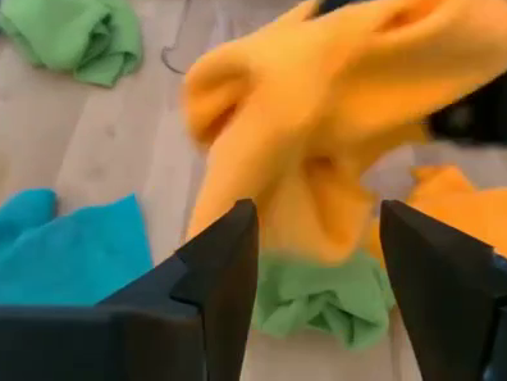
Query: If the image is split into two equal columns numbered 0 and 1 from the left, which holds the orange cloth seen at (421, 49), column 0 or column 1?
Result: column 1
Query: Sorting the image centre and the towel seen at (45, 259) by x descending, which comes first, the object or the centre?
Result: the centre
